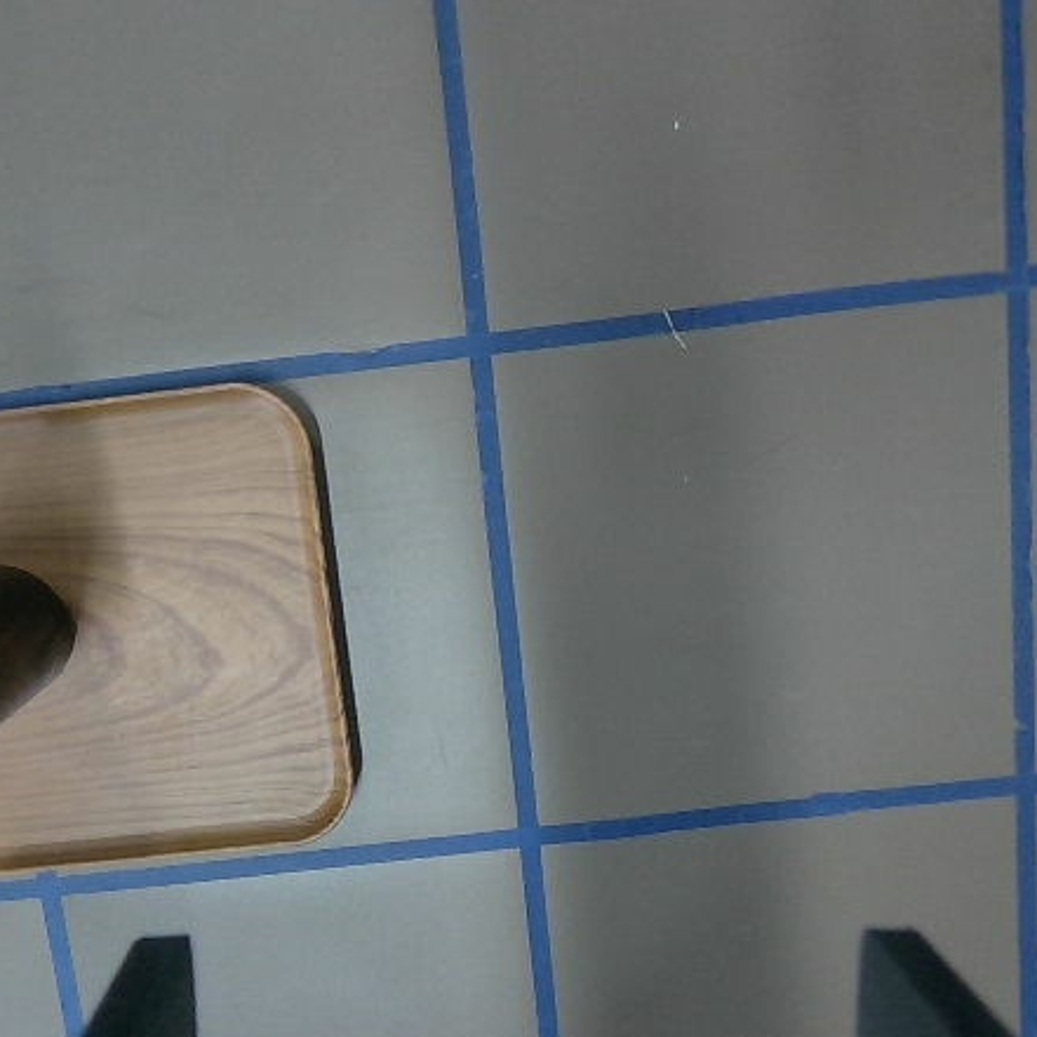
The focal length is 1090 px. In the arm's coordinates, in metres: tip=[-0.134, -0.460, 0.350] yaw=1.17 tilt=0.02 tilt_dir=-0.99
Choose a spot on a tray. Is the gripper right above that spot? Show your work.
Tray: at (189, 730)
Where the gripper would land: (473, 594)
Offset right in the picture ≈ -0.139 m
Offset up in the picture ≈ -0.064 m
Picture right, in the arm's axes = (cos(yaw), sin(yaw)) = (cos(1.17), sin(1.17)) = (0.390, 0.921)
Picture up, in the arm's axes = (-sin(yaw), cos(yaw)) = (-0.921, 0.390)
Move = offset right * picture right + offset up * picture up = -0.139 * (0.390, 0.921) + (-0.064) * (-0.921, 0.390) = (0.005, -0.153) m
Goal = tip + move = (-0.134, -0.460) + (0.005, -0.153) = (-0.129, -0.613) m
Length of the move = sqrt(0.005^2 + (-0.153)^2) = 0.153 m
Lined up (within 0.02 m)? 0.153 >= 0.02, so no
